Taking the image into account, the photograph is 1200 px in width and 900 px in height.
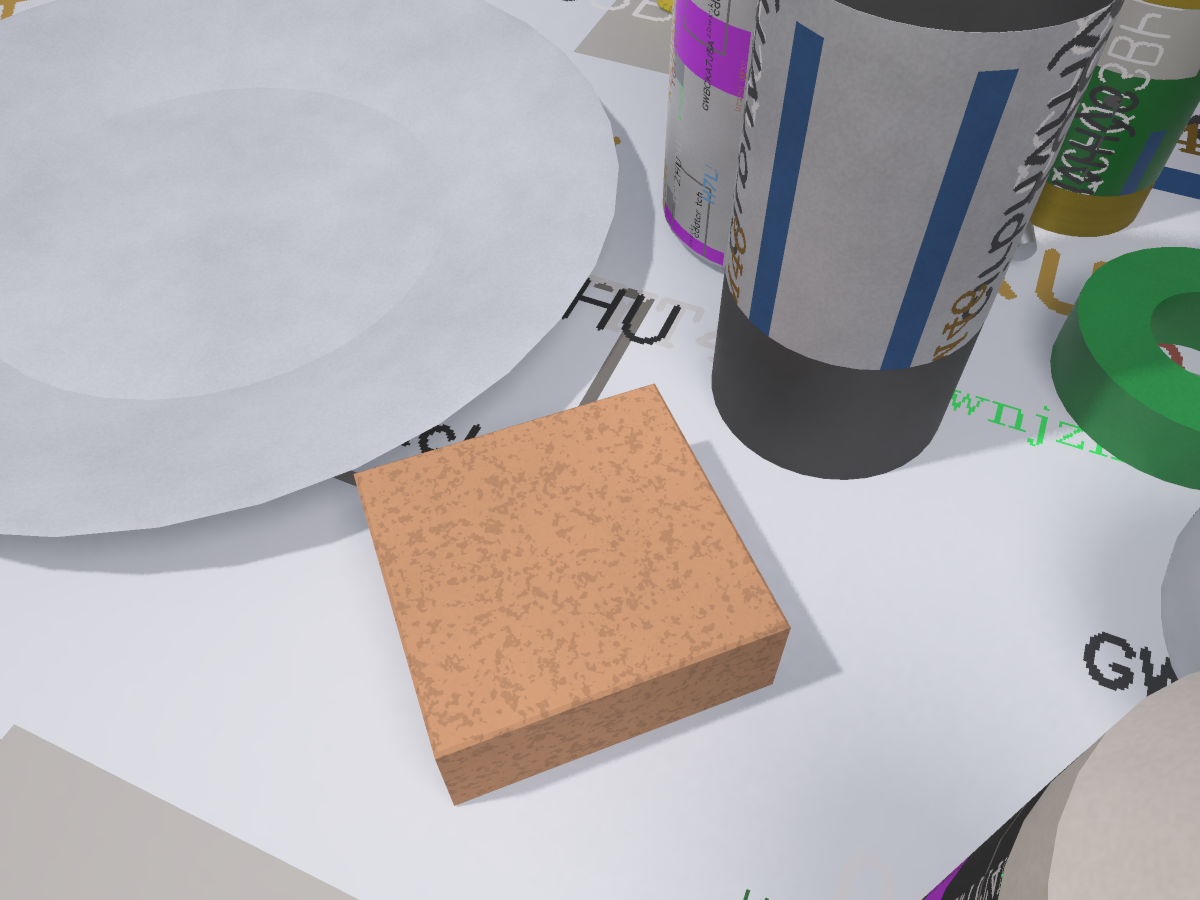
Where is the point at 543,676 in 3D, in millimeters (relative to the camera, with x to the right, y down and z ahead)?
(-10, 41, 176)

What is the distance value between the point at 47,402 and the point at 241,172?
10.0 cm

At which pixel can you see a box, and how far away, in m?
(566,588), 0.187 m

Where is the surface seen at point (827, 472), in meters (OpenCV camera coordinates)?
(0.055, 0.005, 0.234)

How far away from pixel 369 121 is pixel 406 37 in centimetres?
3.7

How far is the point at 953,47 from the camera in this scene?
0.481 ft

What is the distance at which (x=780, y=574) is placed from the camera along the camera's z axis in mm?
220

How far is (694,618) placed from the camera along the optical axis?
183mm

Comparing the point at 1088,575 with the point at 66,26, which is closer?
the point at 1088,575

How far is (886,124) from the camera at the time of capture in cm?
15.9

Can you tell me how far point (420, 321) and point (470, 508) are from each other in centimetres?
7.8

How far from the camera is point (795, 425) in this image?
22.4 cm

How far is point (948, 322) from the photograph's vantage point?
196 mm

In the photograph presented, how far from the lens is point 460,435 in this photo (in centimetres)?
24.5

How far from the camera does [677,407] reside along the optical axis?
0.25m

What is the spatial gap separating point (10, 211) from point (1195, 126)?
0.38 m

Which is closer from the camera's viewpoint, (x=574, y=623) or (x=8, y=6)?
(x=574, y=623)

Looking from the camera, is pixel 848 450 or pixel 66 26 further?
pixel 66 26
